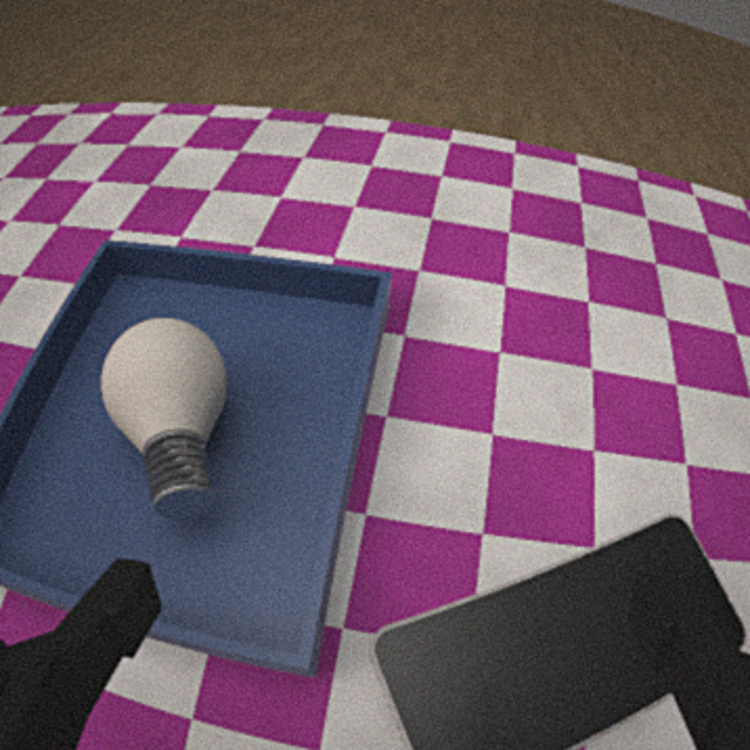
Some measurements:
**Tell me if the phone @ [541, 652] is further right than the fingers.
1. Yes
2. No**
1

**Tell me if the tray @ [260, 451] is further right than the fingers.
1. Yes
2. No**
2

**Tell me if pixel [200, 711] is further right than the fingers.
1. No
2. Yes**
1

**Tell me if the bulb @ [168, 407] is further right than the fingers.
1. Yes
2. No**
2

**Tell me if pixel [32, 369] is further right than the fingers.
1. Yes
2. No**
2

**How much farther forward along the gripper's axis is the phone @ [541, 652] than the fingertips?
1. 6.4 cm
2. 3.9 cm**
1

